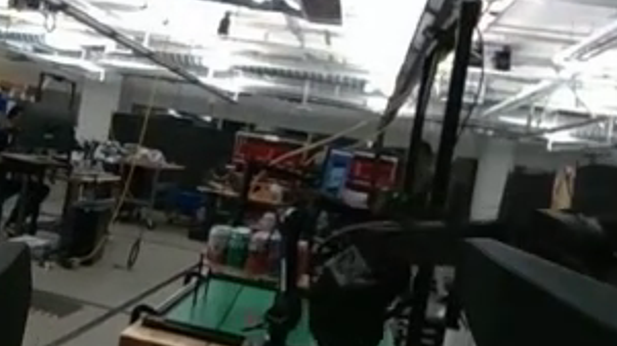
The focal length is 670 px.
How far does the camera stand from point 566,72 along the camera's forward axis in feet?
19.166

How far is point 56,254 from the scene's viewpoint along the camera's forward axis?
5.679 meters

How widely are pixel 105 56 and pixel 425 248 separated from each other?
5.792 m

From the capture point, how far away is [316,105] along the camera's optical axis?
6163 mm

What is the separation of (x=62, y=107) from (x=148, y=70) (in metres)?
0.891

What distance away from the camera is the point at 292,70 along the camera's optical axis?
6024mm

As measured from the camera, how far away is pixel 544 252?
0.551 m

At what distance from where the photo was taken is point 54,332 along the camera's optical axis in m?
4.104

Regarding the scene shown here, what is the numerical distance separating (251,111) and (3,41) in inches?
95.56

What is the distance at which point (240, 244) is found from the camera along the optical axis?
2296 millimetres

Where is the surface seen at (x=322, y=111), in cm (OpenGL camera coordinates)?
(10.1, 56.2, -615.4)

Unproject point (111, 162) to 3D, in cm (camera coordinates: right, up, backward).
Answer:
(-187.5, 9.7, -610.9)

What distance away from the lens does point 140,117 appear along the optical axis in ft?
20.389

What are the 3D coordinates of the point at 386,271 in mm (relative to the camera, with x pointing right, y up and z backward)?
(79, -105, -739)

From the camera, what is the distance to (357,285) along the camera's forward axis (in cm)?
73.3

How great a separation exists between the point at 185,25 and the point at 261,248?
409.3 cm
